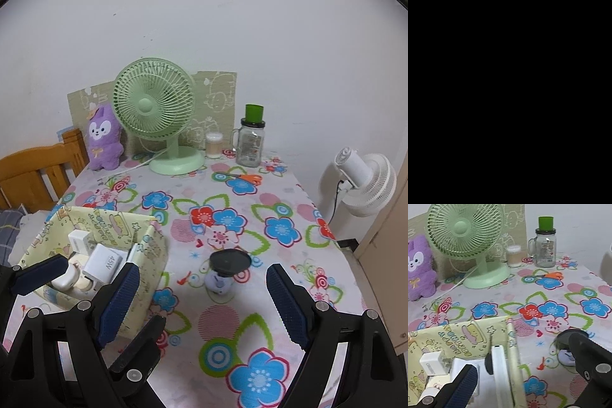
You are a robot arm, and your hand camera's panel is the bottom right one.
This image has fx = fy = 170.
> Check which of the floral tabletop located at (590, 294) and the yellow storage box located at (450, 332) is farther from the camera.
floral tabletop
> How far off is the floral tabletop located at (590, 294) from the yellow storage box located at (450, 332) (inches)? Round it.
15
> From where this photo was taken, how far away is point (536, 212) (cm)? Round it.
59
